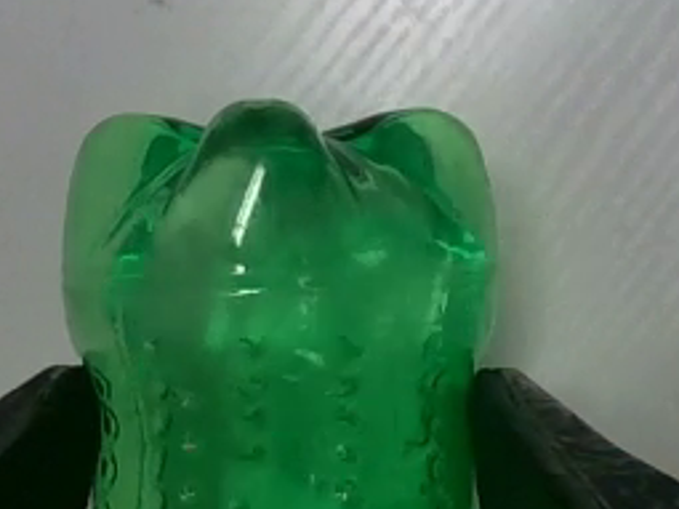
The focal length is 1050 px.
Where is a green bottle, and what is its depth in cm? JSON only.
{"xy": [280, 275], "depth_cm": 12.6}
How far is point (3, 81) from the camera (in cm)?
19.2
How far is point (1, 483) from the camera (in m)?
0.106
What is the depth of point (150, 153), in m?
0.137
